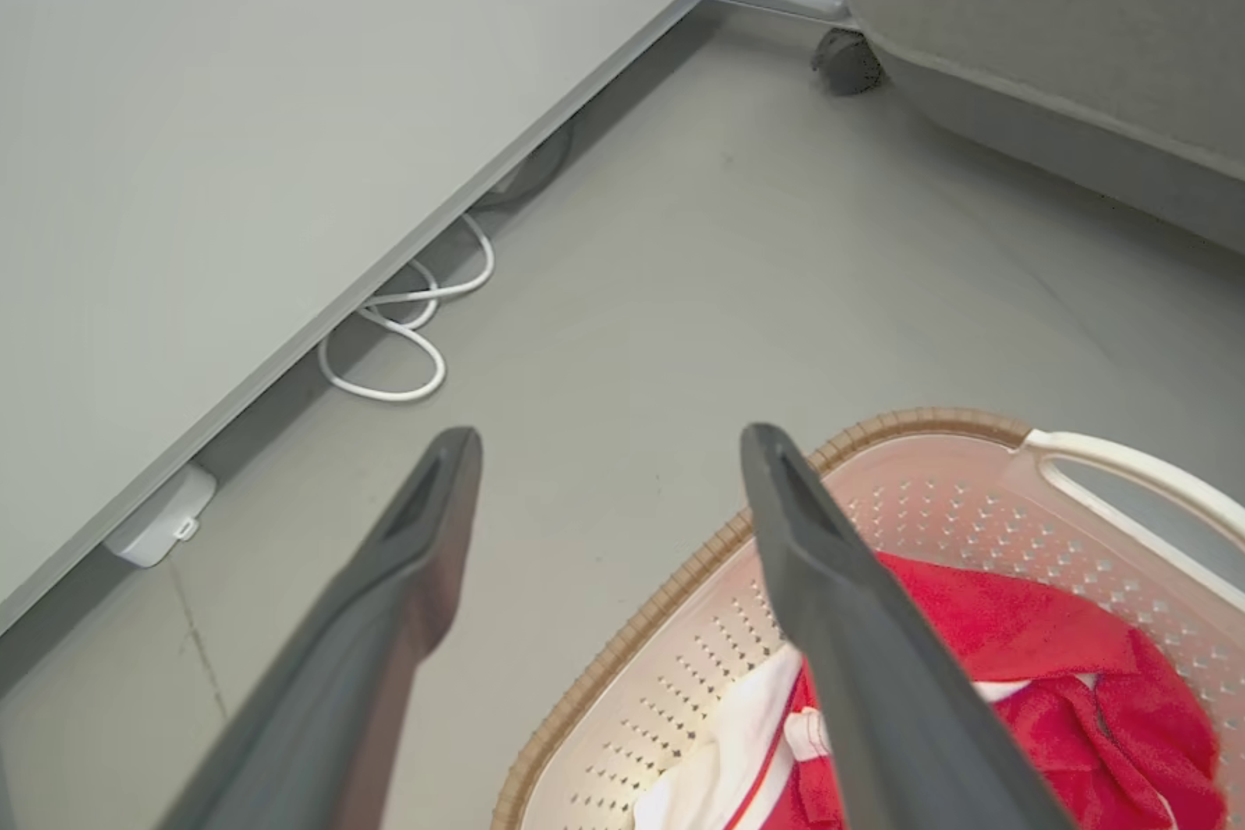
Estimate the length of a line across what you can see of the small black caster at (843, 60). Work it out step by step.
True span ≈ 6.6 cm
Edges: (827, 31), (860, 92)
Span in the image = √((860 − 827)² + (92 − 31)²) = 69 px
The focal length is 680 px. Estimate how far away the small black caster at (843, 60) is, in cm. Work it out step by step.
Distance from the camera = focal length × true span / span in the image = 680 × 6.6 / 69 = 65.0 cm
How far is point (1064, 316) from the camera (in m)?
0.471
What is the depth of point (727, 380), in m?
0.521
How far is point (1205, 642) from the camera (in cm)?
27.1
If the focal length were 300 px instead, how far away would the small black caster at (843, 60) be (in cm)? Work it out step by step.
Distance from the camera = focal length × true span / span in the image = 300 × 6.6 / 69 = 28.7 cm
